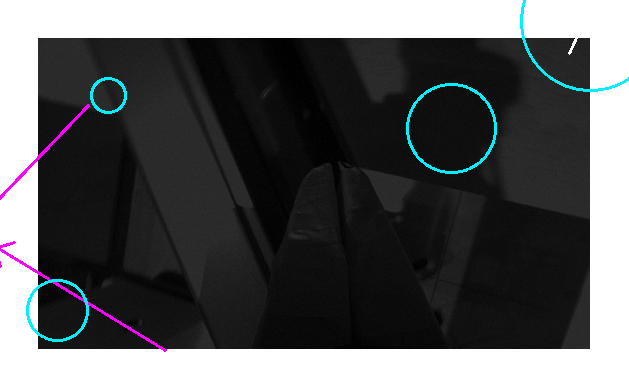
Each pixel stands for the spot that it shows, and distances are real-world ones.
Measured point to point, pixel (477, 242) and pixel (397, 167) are 10.7 cm apart.
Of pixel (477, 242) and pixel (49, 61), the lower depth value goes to pixel (477, 242).
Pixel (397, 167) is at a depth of 35.5 cm.
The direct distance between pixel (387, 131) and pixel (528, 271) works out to 19.1 cm.
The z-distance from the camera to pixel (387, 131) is 35.2 cm.
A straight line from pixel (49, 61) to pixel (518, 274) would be 60.7 cm long.
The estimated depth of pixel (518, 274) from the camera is 34.5 cm.
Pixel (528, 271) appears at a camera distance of 34.1 cm.
